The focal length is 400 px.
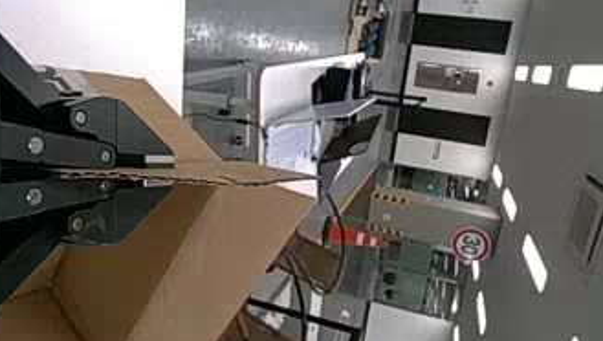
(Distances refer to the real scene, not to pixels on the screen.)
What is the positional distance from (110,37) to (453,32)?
9.801 metres

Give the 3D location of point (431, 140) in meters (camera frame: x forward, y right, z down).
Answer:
(9.698, 3.264, -0.758)

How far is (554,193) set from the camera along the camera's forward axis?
15.292ft

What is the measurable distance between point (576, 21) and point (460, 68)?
164.88 inches

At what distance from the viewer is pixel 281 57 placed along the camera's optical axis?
2.989 metres

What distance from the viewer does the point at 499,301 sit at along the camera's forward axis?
638.4cm

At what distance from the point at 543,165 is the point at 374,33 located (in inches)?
117.41

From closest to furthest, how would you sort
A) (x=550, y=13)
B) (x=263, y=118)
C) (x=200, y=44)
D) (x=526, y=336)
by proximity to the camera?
(x=263, y=118)
(x=200, y=44)
(x=526, y=336)
(x=550, y=13)

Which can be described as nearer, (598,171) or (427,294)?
(598,171)

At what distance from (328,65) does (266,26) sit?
134.8 centimetres

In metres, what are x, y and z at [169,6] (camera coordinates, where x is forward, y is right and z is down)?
(0.504, -0.163, -0.204)

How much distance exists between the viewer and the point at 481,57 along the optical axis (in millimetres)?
8844

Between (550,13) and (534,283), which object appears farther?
(550,13)

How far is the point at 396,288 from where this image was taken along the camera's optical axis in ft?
36.375

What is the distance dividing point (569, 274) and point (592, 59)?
2404 mm

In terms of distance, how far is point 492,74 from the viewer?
8.822m

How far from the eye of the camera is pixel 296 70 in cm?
124.6

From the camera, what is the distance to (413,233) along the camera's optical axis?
7754mm

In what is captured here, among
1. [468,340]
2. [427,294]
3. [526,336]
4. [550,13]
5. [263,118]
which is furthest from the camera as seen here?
[427,294]

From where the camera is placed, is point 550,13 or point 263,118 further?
point 550,13

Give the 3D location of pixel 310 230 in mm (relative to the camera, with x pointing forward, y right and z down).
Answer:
(4701, 119, 704)

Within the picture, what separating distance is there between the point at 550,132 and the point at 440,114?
4.333 meters

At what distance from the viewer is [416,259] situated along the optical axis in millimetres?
10681
